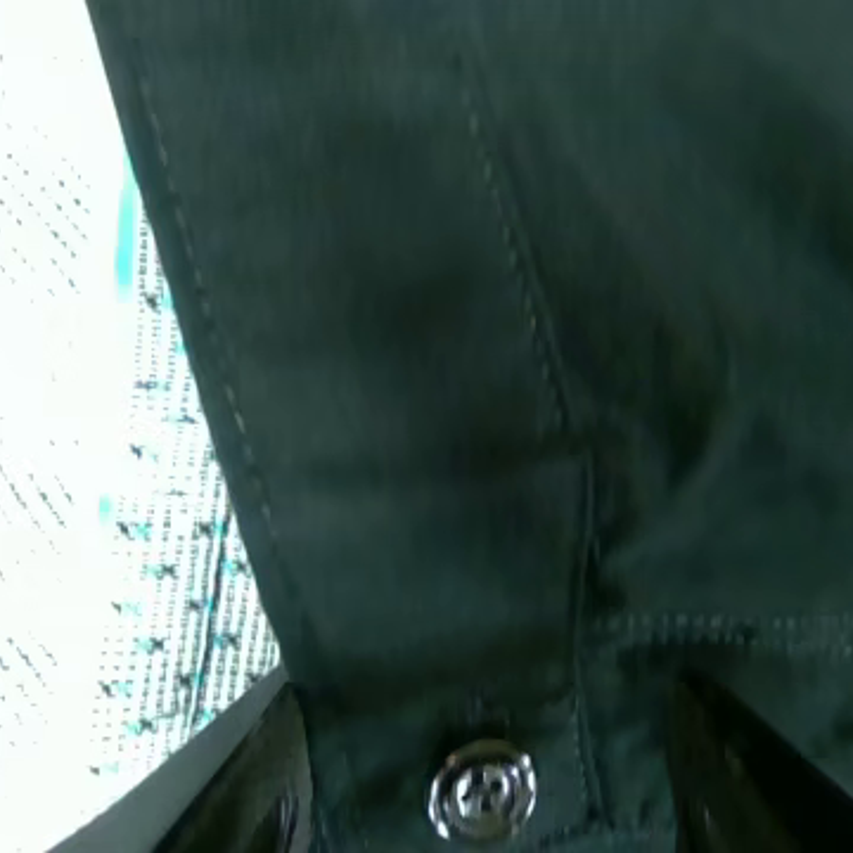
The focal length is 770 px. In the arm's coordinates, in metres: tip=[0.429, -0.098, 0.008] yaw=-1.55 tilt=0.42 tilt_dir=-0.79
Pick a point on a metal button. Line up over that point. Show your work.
Metal button: pixel (484, 780)
Where the gripper would land: (465, 656)
Offset right in the image ≈ 0.003 m
Offset up in the image ≈ -0.018 m
Image right, in the arm's axes = (cos(yaw), sin(yaw)) = (cos(-1.55), sin(-1.55)) = (0.021, -1.000)
Image up, in the arm's axes = (-sin(yaw), cos(yaw)) = (1.000, 0.021)
Move = offset right × image right + offset up × image up = 0.003 × (0.021, -1.000) + (-0.018) × (1.000, 0.021) = (-0.018, -0.003) m
New position = tip + move = (0.429, -0.098) + (-0.018, -0.003) = (0.411, -0.101) m
Length of the move = √((-0.018)² + (-0.003)²) = 0.018 m
Lined up to begin with (within 0.02 m)? 0.018 < 0.02, so yes
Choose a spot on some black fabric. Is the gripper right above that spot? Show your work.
Black fabric: pixel (716, 304)
Where the gripper would land: (465, 656)
Offset right in the image ≈ 0.038 m
Offset up in the image ≈ 0.048 m
Image right, in the arm's axes = (cos(yaw), sin(yaw)) = (cos(-1.55), sin(-1.55)) = (0.021, -1.000)
Image up, in the arm's axes = (-sin(yaw), cos(yaw)) = (1.000, 0.021)
Move = offset right × image right + offset up × image up = 0.038 × (0.021, -1.000) + 0.048 × (1.000, 0.021) = (0.049, -0.037) m
New position = tip + move = (0.429, -0.098) + (0.049, -0.037) = (0.478, -0.135) m
Length of the move = √(0.049² + (-0.037)²) = 0.061 m
Lined up (within 0.02 m)? 0.061 ≥ 0.02, so no
